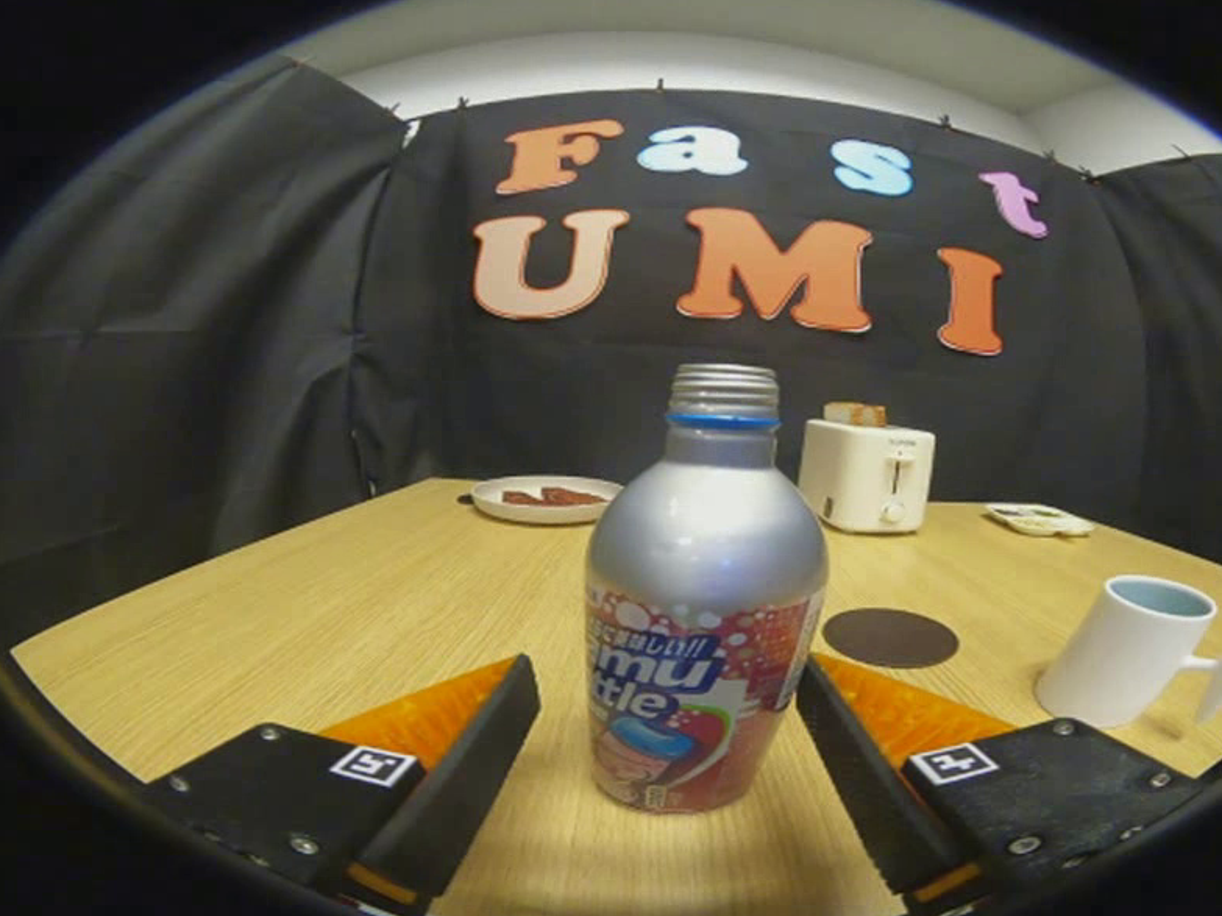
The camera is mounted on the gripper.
If something moved straight from the lens to each object at the same pace, which trip, to the bottle located at [706, 592] or the white toaster located at [866, 473], would be slower? -> the white toaster
Dragging both straight at the camera, does the white toaster located at [866, 473] reach it before the bottle located at [706, 592]? -> no
If one sentence says the small flat dish located at [1040, 521] is not left of centre and another says the small flat dish located at [1040, 521] is not right of centre, which sentence is wrong, the second or the first? -> the second
